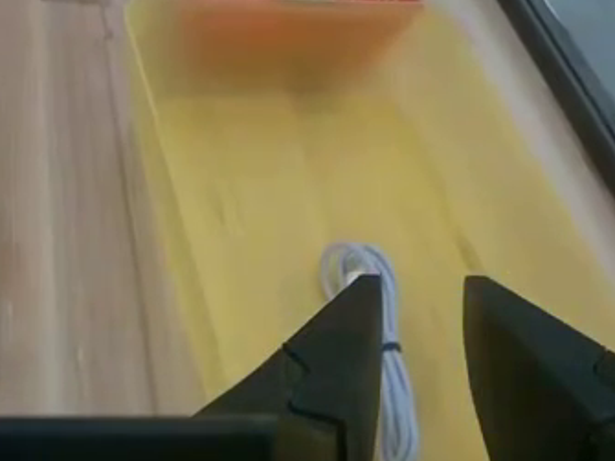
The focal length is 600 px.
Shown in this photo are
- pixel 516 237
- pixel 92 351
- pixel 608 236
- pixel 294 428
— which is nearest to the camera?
pixel 294 428

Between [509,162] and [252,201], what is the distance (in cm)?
14.4

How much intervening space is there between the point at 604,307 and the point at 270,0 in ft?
0.750

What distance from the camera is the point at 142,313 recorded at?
0.273 metres

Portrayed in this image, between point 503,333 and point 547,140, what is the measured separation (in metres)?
0.378

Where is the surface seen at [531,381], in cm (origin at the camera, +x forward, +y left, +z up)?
(7.3, -2.8, -1.9)

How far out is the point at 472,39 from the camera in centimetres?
46.0

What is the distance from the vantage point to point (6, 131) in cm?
30.1

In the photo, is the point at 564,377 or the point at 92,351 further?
the point at 92,351

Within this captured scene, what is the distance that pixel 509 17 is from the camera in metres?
0.491

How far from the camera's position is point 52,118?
12.27 inches

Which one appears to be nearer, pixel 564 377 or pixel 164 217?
pixel 564 377

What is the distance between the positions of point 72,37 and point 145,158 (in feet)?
0.319

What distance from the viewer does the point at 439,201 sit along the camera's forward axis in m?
0.358

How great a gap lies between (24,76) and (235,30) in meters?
0.111

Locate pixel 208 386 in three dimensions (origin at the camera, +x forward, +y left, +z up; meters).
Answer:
(0.259, 0.041, -0.065)

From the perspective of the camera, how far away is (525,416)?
75mm

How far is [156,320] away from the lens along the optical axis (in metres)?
0.273

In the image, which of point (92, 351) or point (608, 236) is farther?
point (608, 236)

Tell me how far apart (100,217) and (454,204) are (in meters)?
0.199

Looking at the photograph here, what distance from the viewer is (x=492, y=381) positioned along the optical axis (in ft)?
0.287

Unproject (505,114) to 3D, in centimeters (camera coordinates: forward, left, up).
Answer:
(32.4, -11.2, 6.5)

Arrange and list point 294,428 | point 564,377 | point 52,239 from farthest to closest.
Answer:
point 52,239, point 564,377, point 294,428
